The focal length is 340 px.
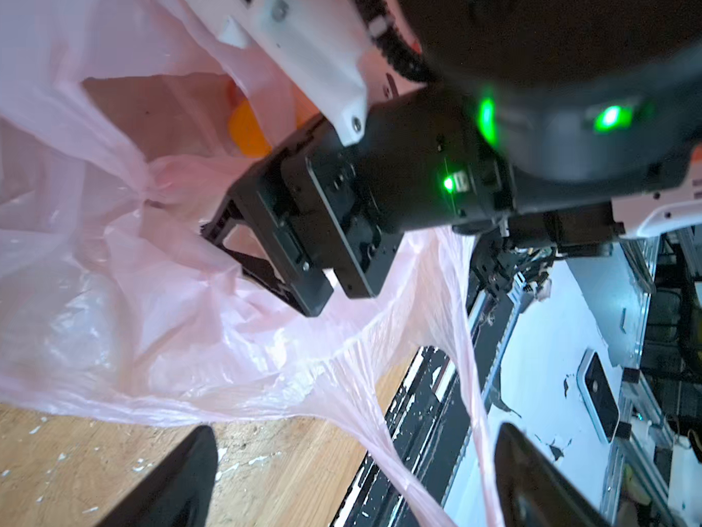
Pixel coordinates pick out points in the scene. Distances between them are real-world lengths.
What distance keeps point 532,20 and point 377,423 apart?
0.32 metres

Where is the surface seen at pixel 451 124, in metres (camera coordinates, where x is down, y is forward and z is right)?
(-0.045, 0.118, 0.035)

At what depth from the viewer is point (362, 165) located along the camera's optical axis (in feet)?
0.45

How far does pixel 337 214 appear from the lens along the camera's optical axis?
0.409 ft

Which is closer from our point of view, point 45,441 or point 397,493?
point 45,441

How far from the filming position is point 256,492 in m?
0.27

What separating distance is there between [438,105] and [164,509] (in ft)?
0.43

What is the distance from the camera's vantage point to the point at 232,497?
0.26 metres

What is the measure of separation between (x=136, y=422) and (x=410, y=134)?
0.23 meters

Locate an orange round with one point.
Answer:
(247, 130)

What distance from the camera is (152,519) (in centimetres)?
7.3

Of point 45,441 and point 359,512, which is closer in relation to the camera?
point 45,441

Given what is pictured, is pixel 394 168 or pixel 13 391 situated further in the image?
pixel 13 391

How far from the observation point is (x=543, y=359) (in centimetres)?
51.5

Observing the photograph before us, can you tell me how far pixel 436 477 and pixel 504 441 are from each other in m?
0.34

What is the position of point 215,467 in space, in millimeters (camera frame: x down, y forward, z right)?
(54, 102, -39)

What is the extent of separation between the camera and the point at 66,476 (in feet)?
0.68

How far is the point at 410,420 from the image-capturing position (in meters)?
0.36
